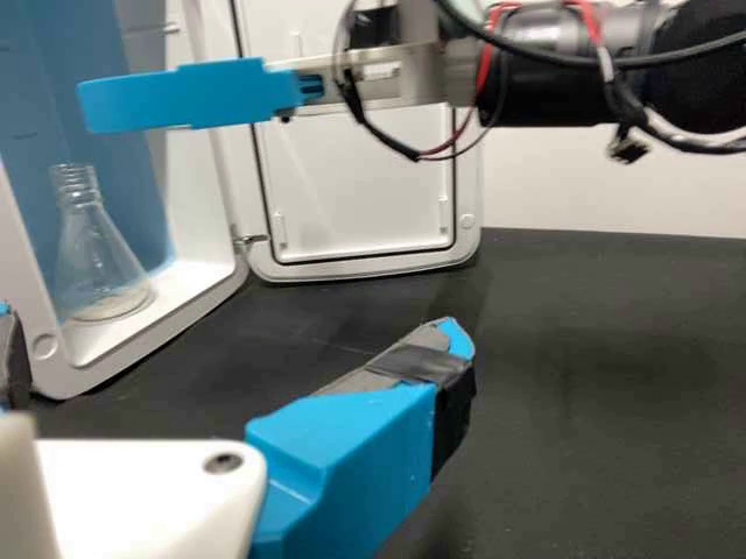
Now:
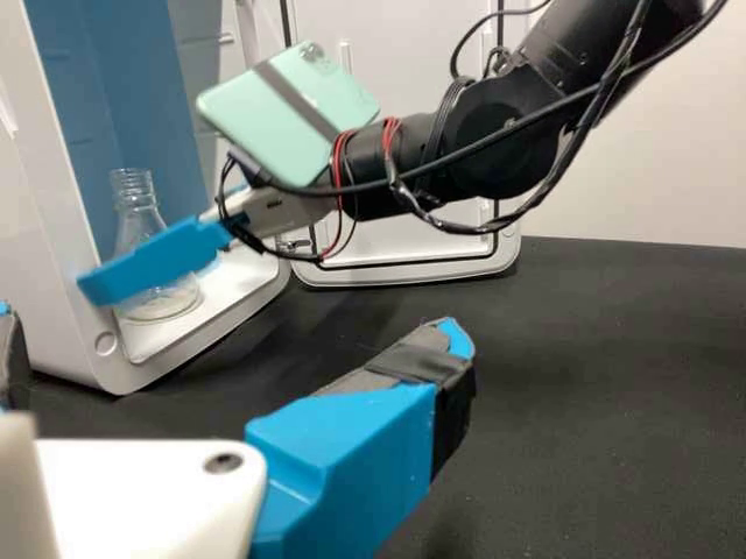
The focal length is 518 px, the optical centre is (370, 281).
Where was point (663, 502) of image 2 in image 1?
[610, 490]
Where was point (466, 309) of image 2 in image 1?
[432, 303]
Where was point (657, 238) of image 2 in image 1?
[616, 227]
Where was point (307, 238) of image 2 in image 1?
[264, 232]
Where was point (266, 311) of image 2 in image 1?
[223, 308]
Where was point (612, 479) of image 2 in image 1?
[561, 468]
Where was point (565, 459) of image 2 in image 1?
[516, 449]
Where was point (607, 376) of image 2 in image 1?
[561, 365]
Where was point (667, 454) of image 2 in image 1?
[615, 441]
